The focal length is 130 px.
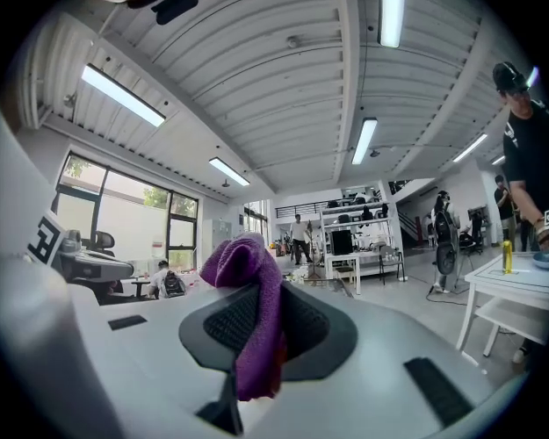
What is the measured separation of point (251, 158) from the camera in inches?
109.36

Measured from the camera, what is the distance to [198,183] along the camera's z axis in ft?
11.970

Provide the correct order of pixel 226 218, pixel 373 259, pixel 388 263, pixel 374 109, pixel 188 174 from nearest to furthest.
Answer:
pixel 374 109 → pixel 388 263 → pixel 188 174 → pixel 373 259 → pixel 226 218

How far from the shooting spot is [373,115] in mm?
1546

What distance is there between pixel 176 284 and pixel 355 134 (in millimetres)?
4047

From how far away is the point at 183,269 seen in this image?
3.286 meters

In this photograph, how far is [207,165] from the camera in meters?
2.832

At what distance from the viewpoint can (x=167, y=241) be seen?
9.586 feet

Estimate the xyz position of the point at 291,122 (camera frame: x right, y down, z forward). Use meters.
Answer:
(0.274, -1.574, 1.861)

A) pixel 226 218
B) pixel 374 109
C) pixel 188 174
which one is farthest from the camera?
pixel 226 218

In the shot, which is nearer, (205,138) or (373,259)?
(205,138)

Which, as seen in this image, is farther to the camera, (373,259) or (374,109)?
(373,259)

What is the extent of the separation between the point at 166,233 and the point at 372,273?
5.383 meters

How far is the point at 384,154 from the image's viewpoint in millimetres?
2552

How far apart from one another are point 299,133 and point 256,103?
37.05 inches

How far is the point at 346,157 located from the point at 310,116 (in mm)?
1627

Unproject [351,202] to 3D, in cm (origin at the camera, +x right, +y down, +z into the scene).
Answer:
(209.6, -45.9, 330.1)

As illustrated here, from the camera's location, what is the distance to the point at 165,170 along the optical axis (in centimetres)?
258.8

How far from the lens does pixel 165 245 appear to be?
113.26 inches

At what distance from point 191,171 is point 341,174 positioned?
164.90 inches

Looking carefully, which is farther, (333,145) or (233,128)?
(333,145)

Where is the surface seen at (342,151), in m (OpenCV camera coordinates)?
(1.350, -1.351, 2.309)

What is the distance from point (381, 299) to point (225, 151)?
4.018m
